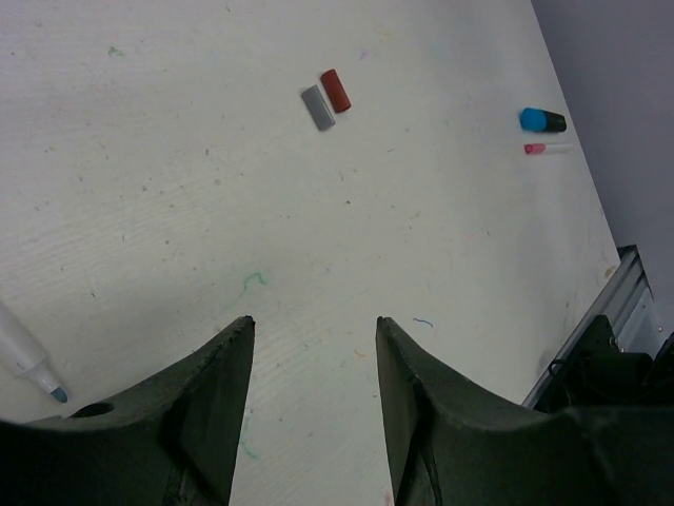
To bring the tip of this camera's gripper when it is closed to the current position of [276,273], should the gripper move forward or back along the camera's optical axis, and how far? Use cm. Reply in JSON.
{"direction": "forward", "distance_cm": 11.2}

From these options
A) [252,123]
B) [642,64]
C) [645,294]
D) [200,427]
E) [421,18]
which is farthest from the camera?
[645,294]

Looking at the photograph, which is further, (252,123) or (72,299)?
(252,123)

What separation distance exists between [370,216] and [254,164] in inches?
3.88

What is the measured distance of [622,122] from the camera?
1.946 feet

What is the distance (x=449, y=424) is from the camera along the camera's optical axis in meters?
0.060

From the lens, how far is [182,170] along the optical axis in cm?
23.4

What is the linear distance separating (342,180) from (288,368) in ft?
0.459

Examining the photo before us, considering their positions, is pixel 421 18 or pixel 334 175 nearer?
pixel 334 175

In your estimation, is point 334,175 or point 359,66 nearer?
point 334,175

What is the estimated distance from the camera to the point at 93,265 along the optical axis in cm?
20.0

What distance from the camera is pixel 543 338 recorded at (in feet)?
1.461

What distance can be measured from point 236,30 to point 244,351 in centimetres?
23.6

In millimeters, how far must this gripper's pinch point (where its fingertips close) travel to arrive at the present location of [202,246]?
116

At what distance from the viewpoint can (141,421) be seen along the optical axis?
62mm

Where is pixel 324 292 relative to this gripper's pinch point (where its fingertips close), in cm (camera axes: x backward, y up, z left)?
(-13.2, 0.0, 0.5)

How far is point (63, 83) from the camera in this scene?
0.204 meters

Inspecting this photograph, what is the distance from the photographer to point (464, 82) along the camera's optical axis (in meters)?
0.431

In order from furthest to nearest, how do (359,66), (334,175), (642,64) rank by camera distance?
(642,64) → (359,66) → (334,175)

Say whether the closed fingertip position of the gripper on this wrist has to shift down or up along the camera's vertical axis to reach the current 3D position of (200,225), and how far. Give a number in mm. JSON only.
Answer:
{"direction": "up", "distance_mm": 42}

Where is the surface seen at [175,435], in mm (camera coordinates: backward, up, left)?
(-68, -30, 28)

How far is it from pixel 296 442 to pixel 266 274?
10.4 centimetres

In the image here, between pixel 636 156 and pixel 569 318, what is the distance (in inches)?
11.65

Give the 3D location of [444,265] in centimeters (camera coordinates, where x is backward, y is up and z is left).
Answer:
(-36.2, -0.8, -8.9)

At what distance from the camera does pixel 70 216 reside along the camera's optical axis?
197 mm

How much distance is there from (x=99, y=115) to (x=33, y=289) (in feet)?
0.308

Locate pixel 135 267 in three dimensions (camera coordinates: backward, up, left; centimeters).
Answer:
(-21.1, -0.6, 10.8)
